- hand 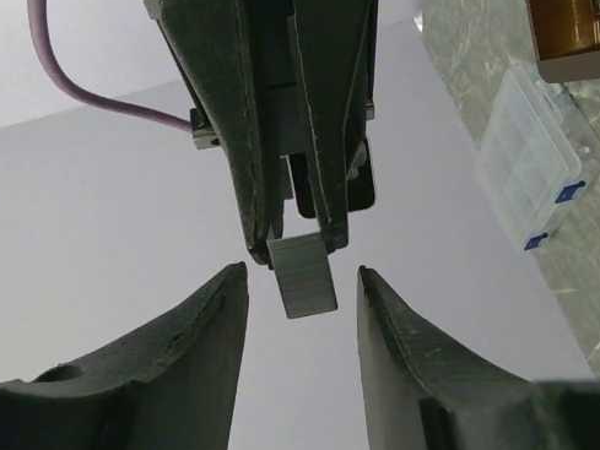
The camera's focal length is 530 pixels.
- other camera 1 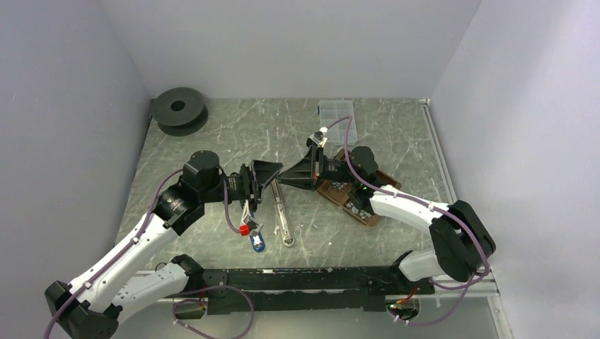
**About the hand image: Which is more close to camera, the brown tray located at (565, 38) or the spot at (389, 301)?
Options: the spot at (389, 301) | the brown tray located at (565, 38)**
the spot at (389, 301)

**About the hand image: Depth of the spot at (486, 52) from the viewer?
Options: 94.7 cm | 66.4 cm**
66.4 cm

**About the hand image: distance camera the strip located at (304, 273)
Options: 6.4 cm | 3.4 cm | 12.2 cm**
12.2 cm

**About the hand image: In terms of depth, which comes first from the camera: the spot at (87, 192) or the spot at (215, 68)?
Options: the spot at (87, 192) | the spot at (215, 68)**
the spot at (215, 68)

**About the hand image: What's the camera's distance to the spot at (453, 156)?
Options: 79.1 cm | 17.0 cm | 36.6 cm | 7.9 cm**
79.1 cm

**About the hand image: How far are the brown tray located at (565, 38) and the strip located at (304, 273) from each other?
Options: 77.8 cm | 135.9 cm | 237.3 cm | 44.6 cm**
44.6 cm

